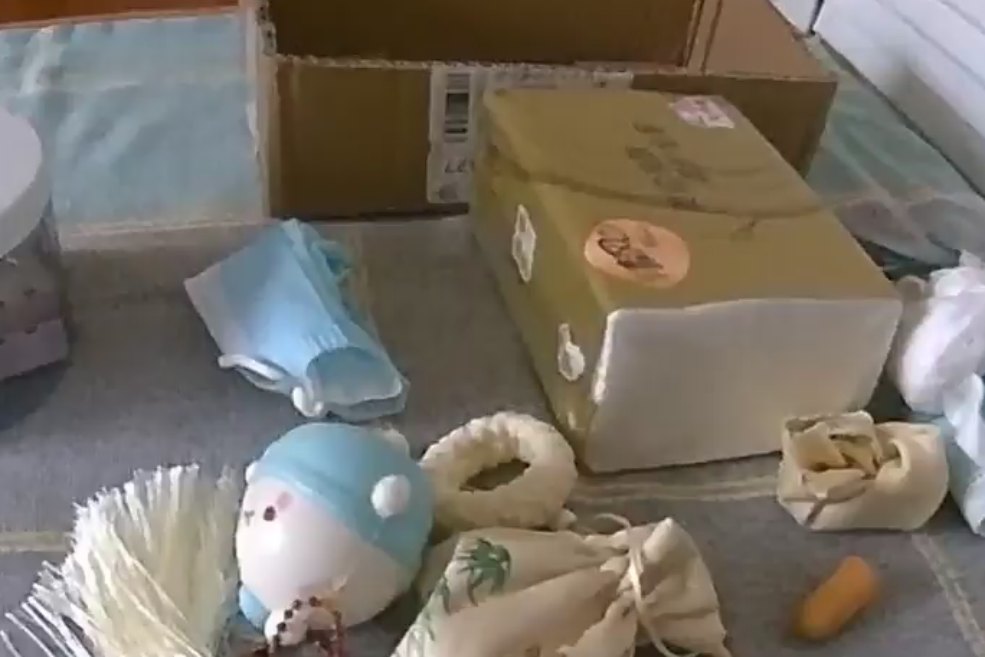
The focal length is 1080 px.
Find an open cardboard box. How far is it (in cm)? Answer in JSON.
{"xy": [539, 78], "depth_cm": 36.6}
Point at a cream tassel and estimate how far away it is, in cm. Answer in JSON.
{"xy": [150, 611], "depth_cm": 25.5}
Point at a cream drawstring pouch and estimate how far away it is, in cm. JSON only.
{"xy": [539, 640], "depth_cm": 23.2}
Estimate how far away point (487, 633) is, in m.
0.228
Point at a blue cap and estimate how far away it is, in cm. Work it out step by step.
Location: (330, 532)
Edges: (333, 421), (333, 630)
Size in the image = 630 - 421 = 209 px
Physical size ≈ 4.9 cm
Distance = focal length · physical size / size in the image = 1080 · 4.9 / 209 = 25.3 cm
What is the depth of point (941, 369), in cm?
29.7
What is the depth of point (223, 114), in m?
0.456
